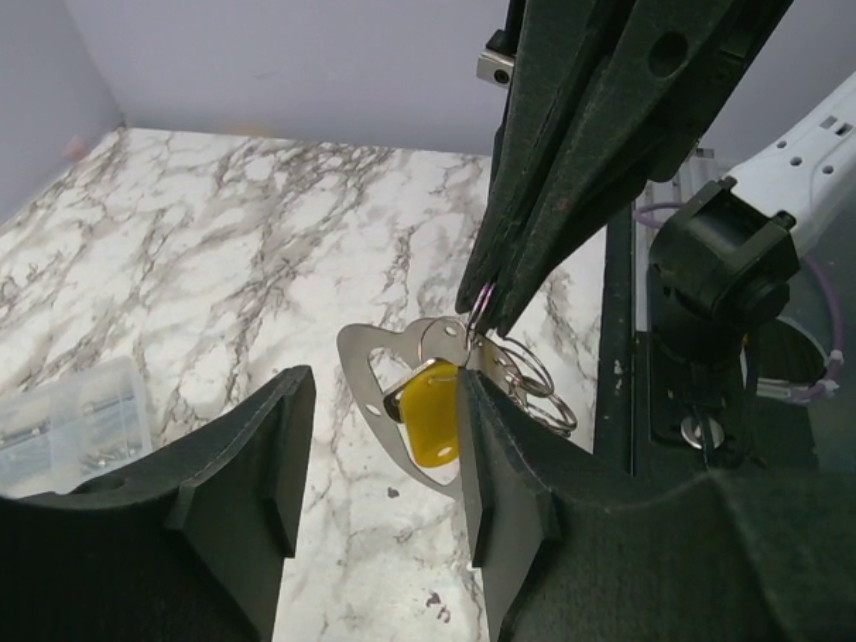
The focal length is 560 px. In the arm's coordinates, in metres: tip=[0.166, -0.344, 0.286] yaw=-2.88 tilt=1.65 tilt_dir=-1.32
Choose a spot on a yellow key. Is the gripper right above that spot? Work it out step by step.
Yellow key: pixel (427, 401)
Where the gripper would land: (393, 428)
Error right in the picture ≈ 0.011 m
Error up in the picture ≈ 0.004 m
Picture right, in the arm's axes = (cos(yaw), sin(yaw)) = (cos(-2.88), sin(-2.88)) = (-0.966, -0.259)
Picture up, in the arm's axes = (-sin(yaw), cos(yaw)) = (0.259, -0.966)
Move = error right × picture right + error up × picture up = 0.011 × (-0.966, -0.259) + 0.004 × (0.259, -0.966) = (-0.010, -0.007) m
Goal = tip + move = (0.166, -0.344) + (-0.010, -0.007) = (0.156, -0.351) m
Distance to move = √((-0.010)² + (-0.007)²) = 0.012 m
Lined up (within 0.02 m)? 0.012 < 0.02, so yes
